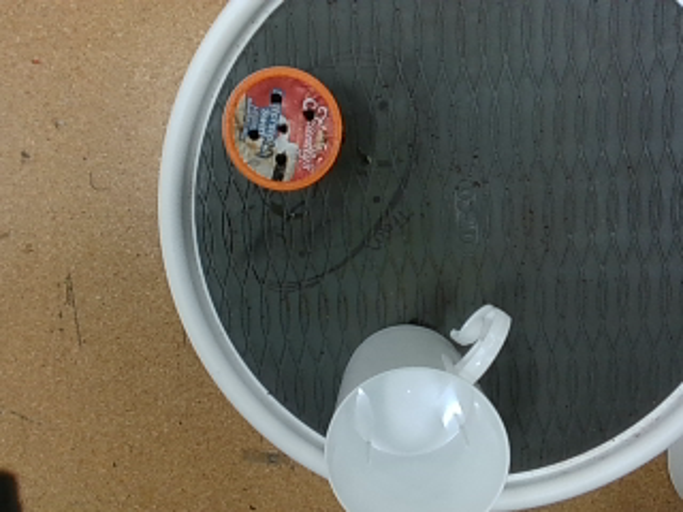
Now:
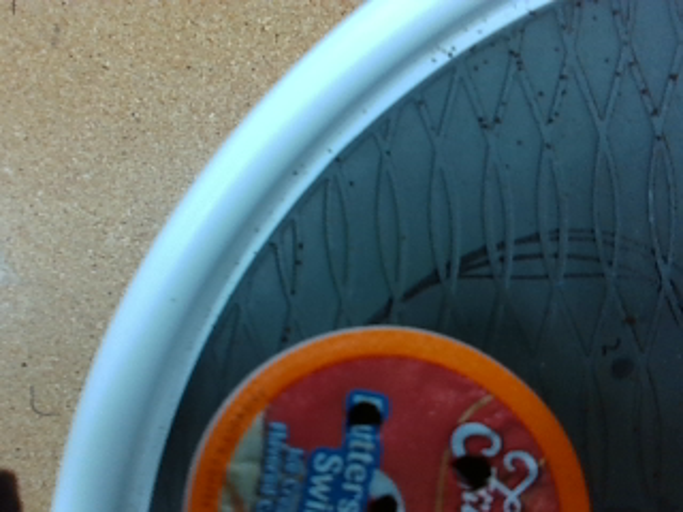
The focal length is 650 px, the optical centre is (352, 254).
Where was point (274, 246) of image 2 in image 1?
[245, 53]
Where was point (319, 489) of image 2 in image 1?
[262, 120]
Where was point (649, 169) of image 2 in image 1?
[393, 23]
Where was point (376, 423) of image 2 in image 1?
[280, 100]
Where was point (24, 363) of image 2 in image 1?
[84, 157]
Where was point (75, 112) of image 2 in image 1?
out of view
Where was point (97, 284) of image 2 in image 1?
[130, 106]
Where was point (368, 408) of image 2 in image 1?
[277, 95]
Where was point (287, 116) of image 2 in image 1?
out of view
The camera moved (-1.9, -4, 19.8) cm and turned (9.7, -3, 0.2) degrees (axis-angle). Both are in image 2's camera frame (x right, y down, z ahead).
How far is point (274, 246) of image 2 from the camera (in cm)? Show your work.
Match in image 1: (245, 53)
Lens distortion: small
Corrected for the turn = (245, 53) rotated by (-9.7, 3, -0.2) degrees = (283, 170)
Shift in y = 170 - 246 = -76 px
Pixels from centre = 170 - 254 = -84 px
Depth = (focal length × move down - pixels from centre × move ahead) / shift = (650 × (-4) - (-84) × 19.8) / (-76) = (-2600 - (-1663.2)) / (-76) = -936.8 / (-76) = 12.3 cm
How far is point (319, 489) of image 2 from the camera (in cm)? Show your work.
Match in image 1: (262, 120)
Lens distortion: small
Corrected for the turn = (262, 120) rotated by (-9.7, 3, -0.2) degrees = (298, 233)
Shift in y = 233 - 489 = -256 px
Pixels from centre = 233 - 254 = -21 px
Depth = (focal length × move down - pixels from centre × move ahead) / shift = (650 × (-4) - (-21) × 19.8) / (-256) = (-2600 - (-415.8)) / (-256) = -2184.2 / (-256) = 8.5 cm
